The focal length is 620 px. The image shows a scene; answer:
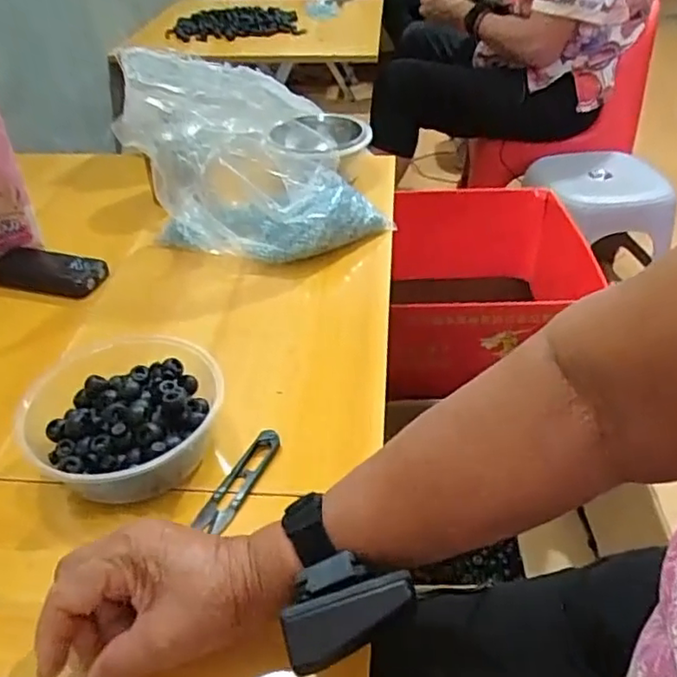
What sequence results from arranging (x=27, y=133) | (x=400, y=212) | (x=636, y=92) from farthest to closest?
(x=636, y=92) → (x=27, y=133) → (x=400, y=212)

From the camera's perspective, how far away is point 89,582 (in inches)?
12.95

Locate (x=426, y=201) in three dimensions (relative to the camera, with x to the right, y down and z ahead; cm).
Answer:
(16.1, -25.1, 113.9)

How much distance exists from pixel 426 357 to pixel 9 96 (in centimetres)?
97.6

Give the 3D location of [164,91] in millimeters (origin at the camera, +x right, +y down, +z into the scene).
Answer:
(-229, -325, 818)

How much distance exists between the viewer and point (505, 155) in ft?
4.714

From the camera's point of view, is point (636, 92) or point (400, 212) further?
point (636, 92)

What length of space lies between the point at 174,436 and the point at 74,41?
45.03 inches

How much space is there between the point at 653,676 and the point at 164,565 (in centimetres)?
25.1

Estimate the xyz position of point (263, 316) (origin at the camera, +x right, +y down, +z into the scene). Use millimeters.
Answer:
(-77, -23, 640)

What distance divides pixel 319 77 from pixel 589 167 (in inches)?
51.09

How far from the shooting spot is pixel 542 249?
3.917 feet

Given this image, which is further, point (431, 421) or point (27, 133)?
point (27, 133)

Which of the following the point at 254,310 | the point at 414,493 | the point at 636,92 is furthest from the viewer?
the point at 636,92

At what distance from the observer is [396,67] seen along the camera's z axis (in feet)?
4.371

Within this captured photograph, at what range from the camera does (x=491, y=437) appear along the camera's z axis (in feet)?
1.049

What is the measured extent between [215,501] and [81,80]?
1175 millimetres

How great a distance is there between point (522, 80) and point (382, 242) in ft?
3.002

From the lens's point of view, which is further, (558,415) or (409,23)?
(409,23)

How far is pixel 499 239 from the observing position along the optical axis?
1173 millimetres

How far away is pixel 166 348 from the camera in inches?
19.65

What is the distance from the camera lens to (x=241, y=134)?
0.642m

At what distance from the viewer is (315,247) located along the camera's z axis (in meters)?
0.666
